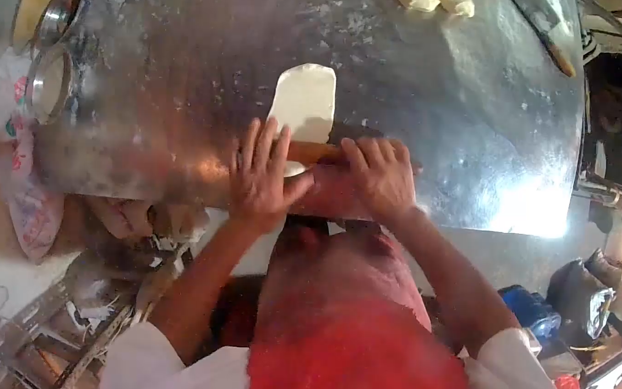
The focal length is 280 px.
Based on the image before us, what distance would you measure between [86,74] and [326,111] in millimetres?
538

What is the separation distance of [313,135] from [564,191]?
56.5 centimetres

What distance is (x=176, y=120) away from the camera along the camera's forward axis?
1.489 feet

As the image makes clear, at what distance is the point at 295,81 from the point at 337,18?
0.135m

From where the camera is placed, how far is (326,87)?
0.431 meters

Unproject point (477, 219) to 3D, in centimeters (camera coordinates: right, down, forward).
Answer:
(32.1, 4.4, 47.7)

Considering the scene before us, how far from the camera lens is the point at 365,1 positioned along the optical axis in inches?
15.64

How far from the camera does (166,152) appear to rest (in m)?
0.463

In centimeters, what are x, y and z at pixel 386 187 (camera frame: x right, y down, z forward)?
(10.8, -1.1, 39.4)

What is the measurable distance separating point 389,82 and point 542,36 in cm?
38.1

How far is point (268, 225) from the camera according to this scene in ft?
1.350

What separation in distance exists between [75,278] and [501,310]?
121.0 centimetres

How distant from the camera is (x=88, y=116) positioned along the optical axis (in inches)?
18.08

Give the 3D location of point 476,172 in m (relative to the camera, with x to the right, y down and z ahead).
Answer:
(0.303, -0.045, 0.455)

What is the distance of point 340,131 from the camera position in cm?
45.4

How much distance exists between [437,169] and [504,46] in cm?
29.1

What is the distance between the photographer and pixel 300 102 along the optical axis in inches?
17.30

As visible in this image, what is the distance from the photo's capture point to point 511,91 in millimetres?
409
